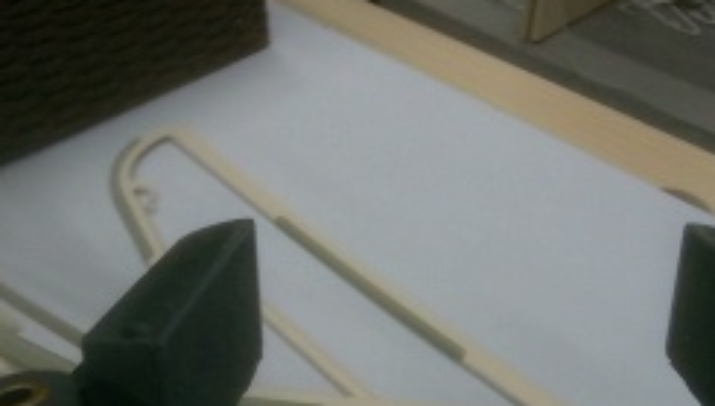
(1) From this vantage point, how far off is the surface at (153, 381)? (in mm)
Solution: 69 mm
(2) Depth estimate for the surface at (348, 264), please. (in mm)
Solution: 373 mm
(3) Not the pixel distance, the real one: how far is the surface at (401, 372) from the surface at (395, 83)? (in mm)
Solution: 276 mm
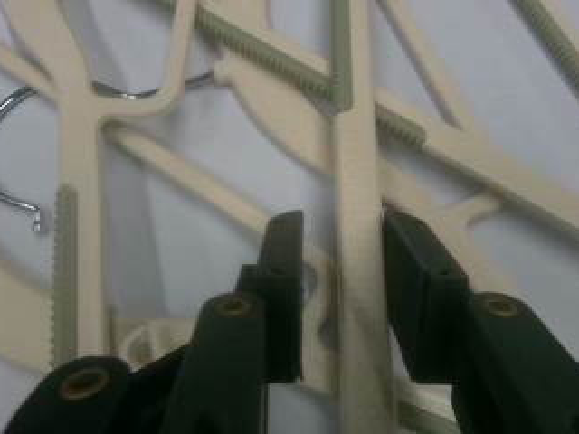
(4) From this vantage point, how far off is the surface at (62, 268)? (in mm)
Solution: 95 mm
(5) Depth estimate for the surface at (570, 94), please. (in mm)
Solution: 138 mm
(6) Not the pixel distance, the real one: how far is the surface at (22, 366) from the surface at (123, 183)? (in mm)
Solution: 57 mm
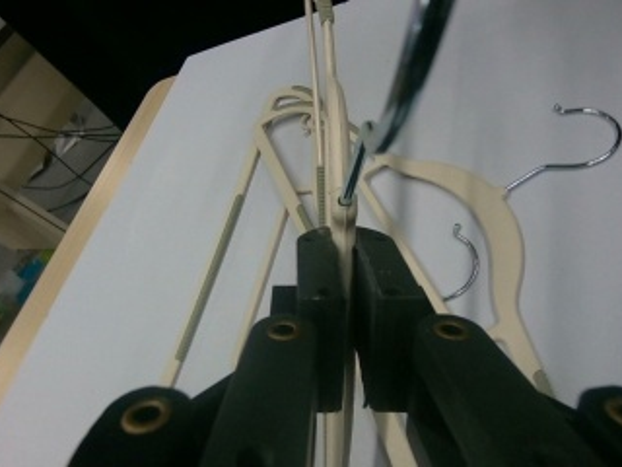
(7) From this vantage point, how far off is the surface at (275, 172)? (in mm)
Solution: 370 mm
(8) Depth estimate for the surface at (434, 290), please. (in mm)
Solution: 253 mm
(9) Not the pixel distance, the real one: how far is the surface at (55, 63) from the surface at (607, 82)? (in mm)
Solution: 1367 mm
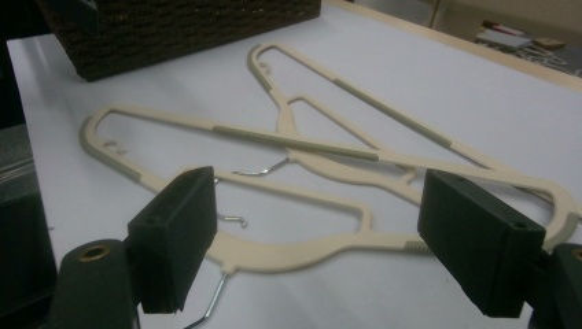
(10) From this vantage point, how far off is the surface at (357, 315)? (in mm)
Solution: 165 mm
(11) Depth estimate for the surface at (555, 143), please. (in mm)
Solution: 270 mm
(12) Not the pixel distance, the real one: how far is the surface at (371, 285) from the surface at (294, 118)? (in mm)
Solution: 176 mm
